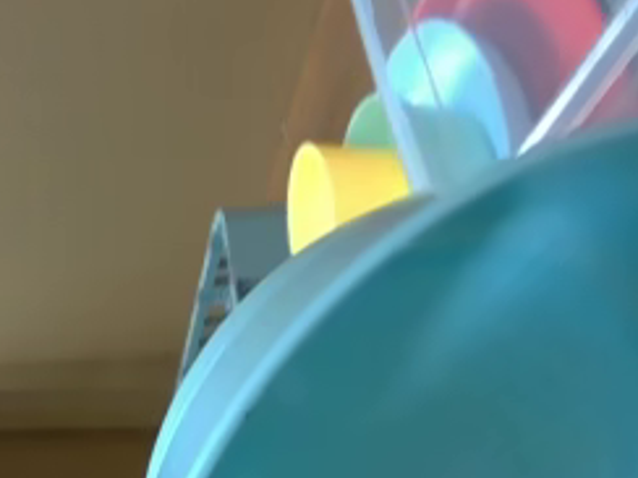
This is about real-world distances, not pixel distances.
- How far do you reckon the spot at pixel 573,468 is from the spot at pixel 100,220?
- 0.815 m
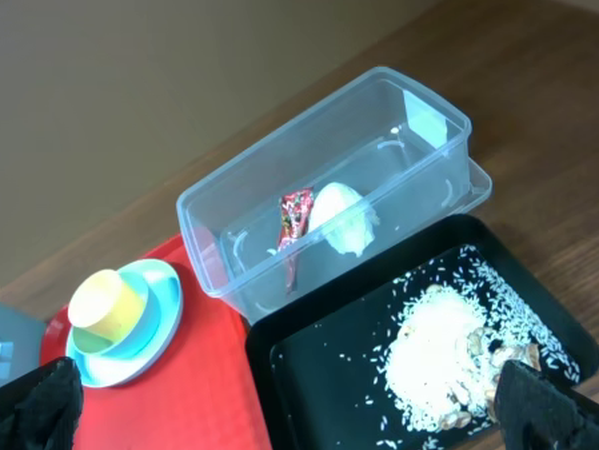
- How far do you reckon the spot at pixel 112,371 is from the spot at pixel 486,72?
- 0.641 m
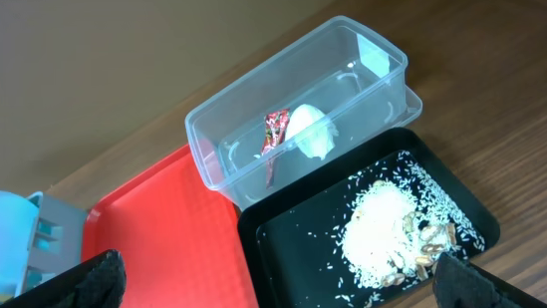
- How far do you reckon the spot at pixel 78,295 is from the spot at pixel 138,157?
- 0.678 m
